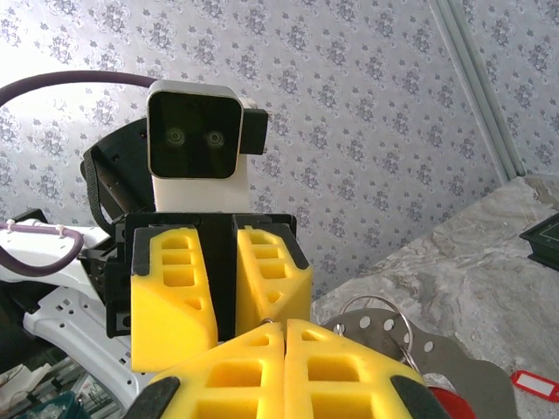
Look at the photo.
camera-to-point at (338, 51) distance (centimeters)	69.5
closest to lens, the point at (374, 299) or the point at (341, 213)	point at (374, 299)
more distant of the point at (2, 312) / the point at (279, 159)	point at (279, 159)
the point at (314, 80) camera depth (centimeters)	70.0
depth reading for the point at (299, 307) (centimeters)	12.2
